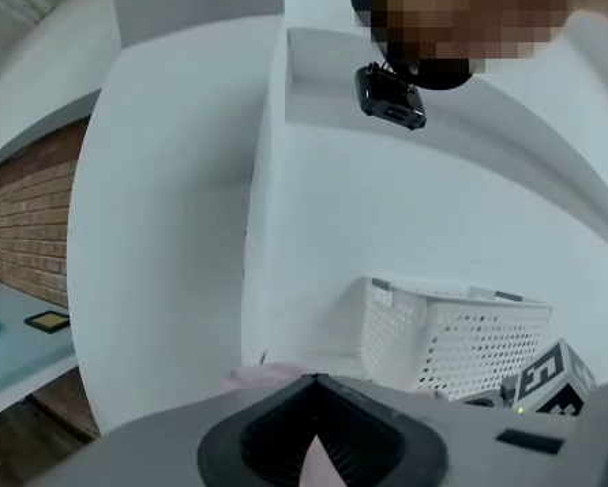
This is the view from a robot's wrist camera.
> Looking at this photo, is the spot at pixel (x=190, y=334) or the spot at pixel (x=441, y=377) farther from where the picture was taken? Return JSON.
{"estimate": "spot at pixel (x=190, y=334)"}
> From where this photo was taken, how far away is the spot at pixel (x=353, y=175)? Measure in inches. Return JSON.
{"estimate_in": 19.1}
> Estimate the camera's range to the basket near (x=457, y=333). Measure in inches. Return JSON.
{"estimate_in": 8.7}
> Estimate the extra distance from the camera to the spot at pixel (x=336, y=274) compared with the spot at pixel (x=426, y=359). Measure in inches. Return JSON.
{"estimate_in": 9.9}
